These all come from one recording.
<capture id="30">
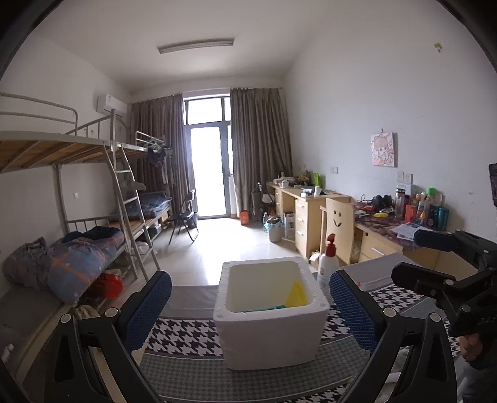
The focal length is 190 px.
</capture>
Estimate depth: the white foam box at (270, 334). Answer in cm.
about 24.2 cm
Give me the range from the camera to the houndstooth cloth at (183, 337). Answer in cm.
about 35.4 cm
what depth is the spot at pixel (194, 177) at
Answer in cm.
about 372.2 cm
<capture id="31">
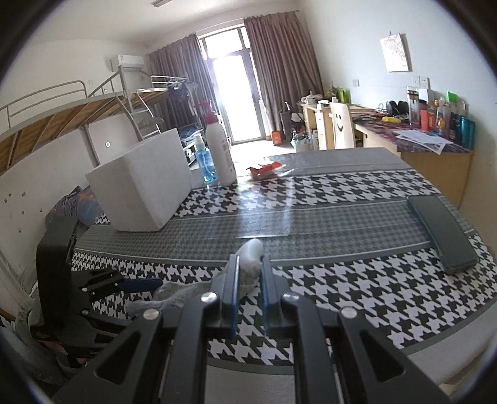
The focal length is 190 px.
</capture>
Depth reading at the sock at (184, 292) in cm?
about 19.4 cm
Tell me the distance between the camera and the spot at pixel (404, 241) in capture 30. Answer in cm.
about 72.1 cm
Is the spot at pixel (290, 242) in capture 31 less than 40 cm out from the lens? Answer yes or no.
yes
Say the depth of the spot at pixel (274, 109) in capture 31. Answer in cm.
about 317.7 cm
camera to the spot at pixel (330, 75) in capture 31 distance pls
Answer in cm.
about 221.4 cm
